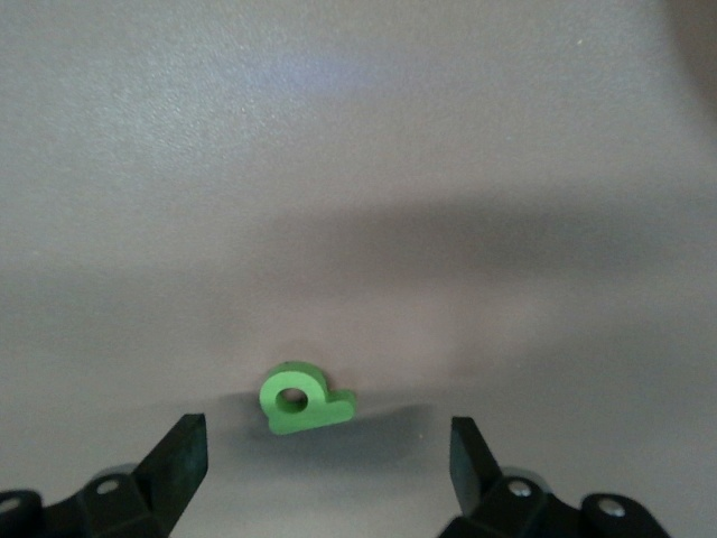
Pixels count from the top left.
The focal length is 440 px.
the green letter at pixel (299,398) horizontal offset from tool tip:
Left: 1.2 cm
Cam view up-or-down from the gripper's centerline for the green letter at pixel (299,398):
Up
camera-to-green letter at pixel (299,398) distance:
16.3 cm
